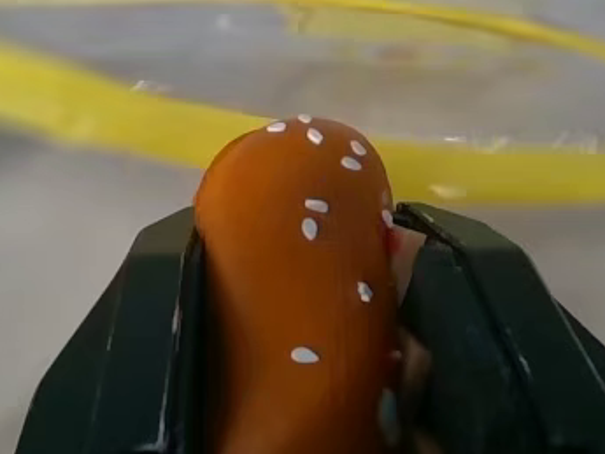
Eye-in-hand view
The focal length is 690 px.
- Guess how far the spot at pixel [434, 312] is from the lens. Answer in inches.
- Roughly 2.8 in.
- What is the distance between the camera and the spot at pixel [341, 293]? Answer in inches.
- Roughly 2.9 in.
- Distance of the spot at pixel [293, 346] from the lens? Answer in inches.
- Roughly 2.8 in.
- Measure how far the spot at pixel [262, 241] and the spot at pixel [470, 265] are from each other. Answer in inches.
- Roughly 0.9 in.
